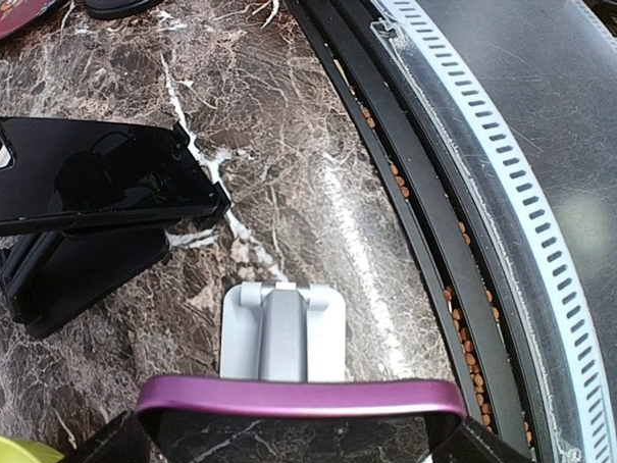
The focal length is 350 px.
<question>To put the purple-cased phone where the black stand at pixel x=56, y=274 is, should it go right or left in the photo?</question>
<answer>Left.</answer>
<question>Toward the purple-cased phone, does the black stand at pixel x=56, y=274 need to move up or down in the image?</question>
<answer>Down.</answer>
